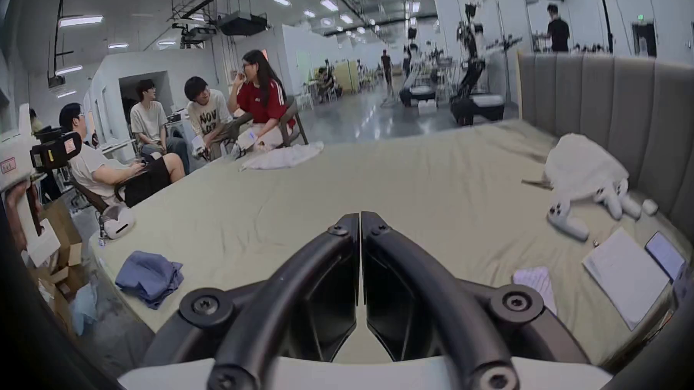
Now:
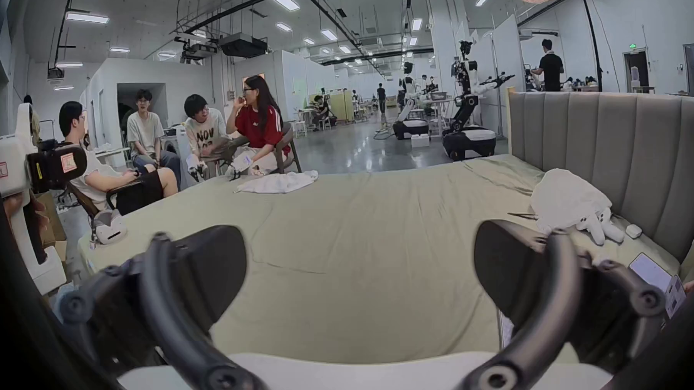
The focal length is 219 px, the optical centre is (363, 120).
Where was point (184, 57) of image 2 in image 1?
[184, 42]
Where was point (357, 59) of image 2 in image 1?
[360, 29]
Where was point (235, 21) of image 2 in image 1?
[231, 0]
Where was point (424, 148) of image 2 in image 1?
[431, 114]
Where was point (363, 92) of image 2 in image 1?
[367, 61]
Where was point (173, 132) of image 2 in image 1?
[178, 117]
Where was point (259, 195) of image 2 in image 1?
[264, 171]
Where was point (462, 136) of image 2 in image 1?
[470, 101]
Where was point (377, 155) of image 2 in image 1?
[385, 124]
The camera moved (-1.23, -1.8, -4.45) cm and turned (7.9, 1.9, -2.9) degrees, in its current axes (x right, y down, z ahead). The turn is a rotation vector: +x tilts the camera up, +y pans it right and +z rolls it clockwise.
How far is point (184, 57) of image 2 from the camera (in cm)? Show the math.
Same point in image 1: (184, 42)
Lens distortion: too large to triangulate
Depth ≈ 588.0 cm
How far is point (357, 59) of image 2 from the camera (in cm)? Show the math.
Same point in image 1: (360, 29)
Lens distortion: small
Without the rotation = (360, 29) rotated by (-7.9, -1.9, 2.9) degrees = (357, 62)
Shift in y = 62 - 59 = 3 px, too small to triangulate
Depth ≈ 787.8 cm
